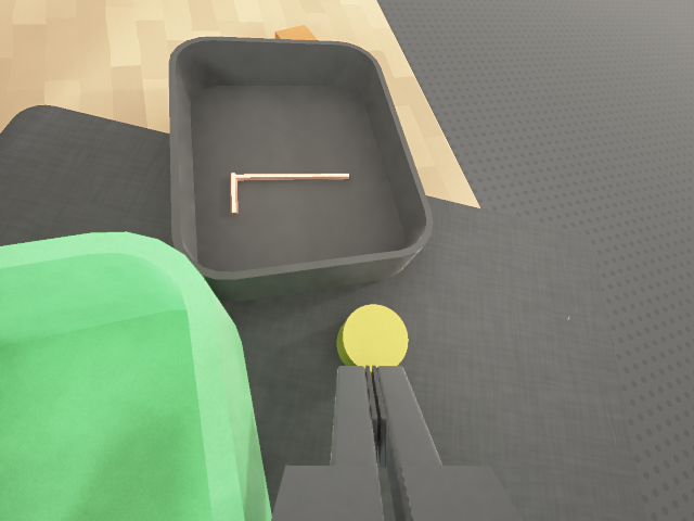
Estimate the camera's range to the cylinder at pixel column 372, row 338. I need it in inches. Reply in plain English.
Relative to the camera, the cylinder at pixel column 372, row 338 sits at a depth of 6.3in.
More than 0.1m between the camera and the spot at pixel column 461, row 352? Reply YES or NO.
YES
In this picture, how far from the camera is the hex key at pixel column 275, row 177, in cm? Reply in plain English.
From where the picture was taken, the hex key at pixel column 275, row 177 is about 20.4cm away.
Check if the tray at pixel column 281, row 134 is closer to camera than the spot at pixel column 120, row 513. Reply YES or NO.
NO
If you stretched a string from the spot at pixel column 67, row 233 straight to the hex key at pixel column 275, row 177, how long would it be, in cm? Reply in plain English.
The distance of the spot at pixel column 67, row 233 from the hex key at pixel column 275, row 177 is about 11.7cm.
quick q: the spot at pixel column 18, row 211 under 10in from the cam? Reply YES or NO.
YES
